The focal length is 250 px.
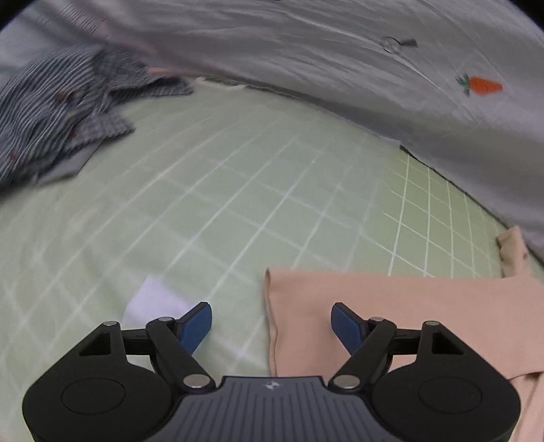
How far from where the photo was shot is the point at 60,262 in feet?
0.512

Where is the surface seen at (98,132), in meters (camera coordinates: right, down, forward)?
(-0.204, -0.135, 0.225)

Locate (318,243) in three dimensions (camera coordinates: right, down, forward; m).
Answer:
(0.038, -0.003, 0.207)

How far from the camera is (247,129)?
0.952 ft

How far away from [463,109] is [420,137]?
8.7cm

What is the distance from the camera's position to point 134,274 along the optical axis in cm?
16.5

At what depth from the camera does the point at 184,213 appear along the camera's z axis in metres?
0.203

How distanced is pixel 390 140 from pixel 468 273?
228 millimetres

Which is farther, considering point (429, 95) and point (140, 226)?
point (429, 95)

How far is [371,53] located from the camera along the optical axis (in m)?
0.262

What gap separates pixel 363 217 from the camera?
0.770ft

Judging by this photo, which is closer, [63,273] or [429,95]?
[63,273]

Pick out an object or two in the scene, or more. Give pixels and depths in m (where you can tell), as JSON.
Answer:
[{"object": "pale green bedsheet", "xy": [238, 190], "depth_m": 0.227}, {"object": "wrinkled grey fabric backdrop", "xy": [306, 54], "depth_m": 0.305}, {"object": "small orange carrot", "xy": [481, 85]}]

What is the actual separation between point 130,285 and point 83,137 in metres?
0.202

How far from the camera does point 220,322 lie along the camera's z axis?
0.158 meters

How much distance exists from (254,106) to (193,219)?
22.8cm

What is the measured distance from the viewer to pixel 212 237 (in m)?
0.195
